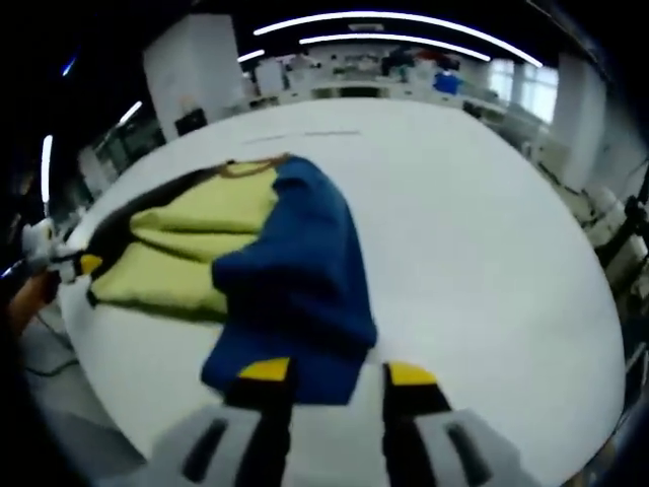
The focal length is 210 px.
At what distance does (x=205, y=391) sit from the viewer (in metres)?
0.109

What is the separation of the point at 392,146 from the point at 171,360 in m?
0.419

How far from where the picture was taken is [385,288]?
0.151 meters

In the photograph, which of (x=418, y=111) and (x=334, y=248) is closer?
(x=334, y=248)

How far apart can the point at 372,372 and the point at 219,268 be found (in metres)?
0.109

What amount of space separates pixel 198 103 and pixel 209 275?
2920 millimetres

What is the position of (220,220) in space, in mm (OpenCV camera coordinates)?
(-123, -48, 207)

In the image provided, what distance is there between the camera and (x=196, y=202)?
269 mm

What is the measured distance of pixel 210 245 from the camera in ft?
0.641

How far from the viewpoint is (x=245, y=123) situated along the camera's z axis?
658 mm

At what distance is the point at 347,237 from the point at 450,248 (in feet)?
0.317

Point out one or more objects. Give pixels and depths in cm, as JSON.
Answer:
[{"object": "blue sleeve", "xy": [300, 274], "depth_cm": 11.8}]

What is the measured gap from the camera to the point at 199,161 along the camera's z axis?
0.425 metres

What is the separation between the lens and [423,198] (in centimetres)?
21.7

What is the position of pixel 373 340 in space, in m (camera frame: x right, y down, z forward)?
(0.024, 0.044, 0.117)

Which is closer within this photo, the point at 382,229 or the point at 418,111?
the point at 382,229

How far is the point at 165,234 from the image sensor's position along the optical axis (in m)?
0.221

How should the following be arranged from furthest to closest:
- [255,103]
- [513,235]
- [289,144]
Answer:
[255,103], [289,144], [513,235]
